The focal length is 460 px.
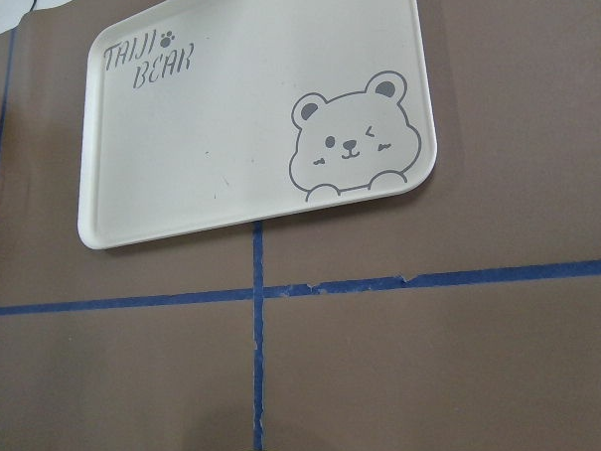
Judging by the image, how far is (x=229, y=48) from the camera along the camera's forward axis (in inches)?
18.56

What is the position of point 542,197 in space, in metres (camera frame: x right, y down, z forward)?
(0.169, -0.020, 0.318)

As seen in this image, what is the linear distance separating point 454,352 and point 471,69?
0.217 meters

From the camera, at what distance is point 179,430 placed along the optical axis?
409 mm

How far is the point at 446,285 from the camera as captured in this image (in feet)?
1.096

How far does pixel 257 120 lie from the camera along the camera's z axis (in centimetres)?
43.8

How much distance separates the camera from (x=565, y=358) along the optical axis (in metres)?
0.293

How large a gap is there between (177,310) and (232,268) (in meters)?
0.071

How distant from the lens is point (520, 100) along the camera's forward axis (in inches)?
13.29

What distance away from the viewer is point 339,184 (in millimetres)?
386

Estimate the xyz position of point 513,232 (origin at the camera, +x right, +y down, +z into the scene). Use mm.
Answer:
(150, 5, 322)

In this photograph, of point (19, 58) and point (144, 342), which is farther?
point (19, 58)

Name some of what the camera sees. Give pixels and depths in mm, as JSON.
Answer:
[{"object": "tray", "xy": [238, 120], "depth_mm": 447}]

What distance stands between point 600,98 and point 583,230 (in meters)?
0.094

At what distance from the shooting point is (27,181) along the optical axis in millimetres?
578

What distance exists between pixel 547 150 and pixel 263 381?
0.925ft

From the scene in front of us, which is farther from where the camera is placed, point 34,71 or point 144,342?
point 34,71

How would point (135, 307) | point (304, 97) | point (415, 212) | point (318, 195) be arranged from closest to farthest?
point (415, 212)
point (318, 195)
point (304, 97)
point (135, 307)
